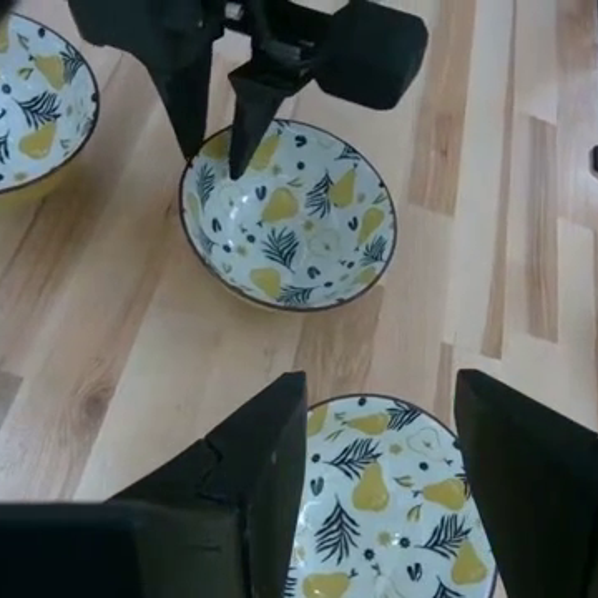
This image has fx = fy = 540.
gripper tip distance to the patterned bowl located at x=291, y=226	24.0cm
